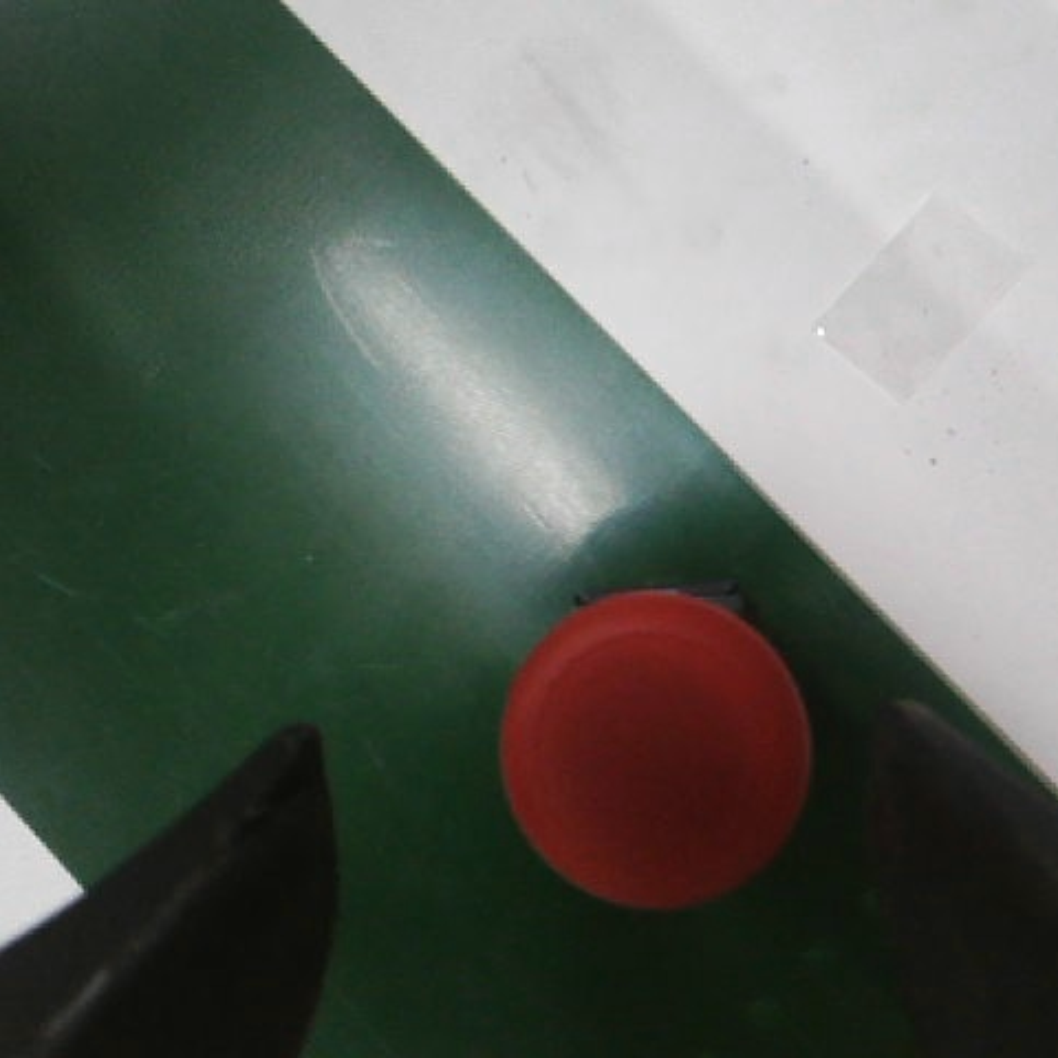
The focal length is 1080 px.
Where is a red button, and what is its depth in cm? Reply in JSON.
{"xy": [653, 739], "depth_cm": 13.1}
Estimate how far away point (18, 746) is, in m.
0.213
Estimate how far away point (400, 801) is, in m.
0.206
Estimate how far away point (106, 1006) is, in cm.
6.6
